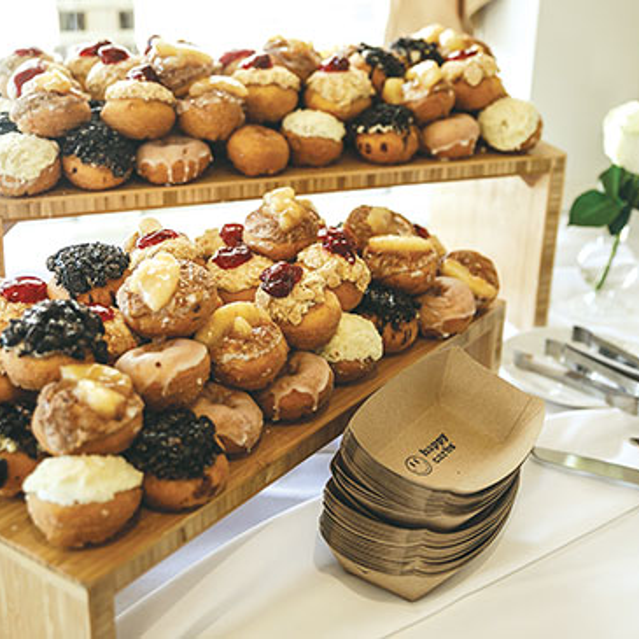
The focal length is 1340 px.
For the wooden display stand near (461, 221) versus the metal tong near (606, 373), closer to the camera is the metal tong.
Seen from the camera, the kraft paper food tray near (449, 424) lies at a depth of 89 centimeters.
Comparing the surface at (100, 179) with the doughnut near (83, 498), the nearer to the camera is the doughnut near (83, 498).
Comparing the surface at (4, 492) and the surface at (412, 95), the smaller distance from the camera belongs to the surface at (4, 492).
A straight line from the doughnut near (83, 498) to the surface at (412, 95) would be 52 centimeters long.
